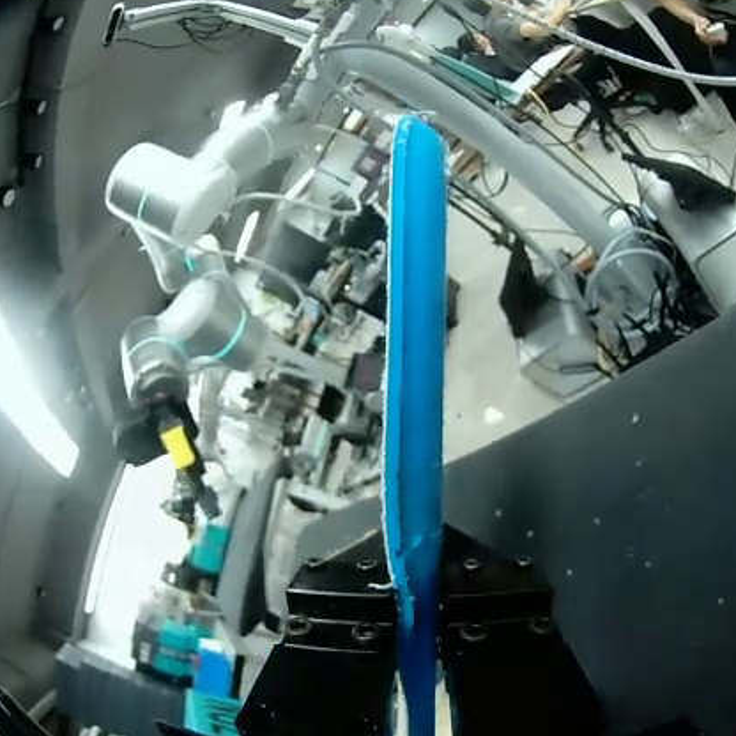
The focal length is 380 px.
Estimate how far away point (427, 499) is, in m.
0.078
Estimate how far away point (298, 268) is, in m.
2.107
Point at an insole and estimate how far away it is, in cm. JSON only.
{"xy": [411, 386], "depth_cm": 7.3}
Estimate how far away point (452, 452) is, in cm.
169.9
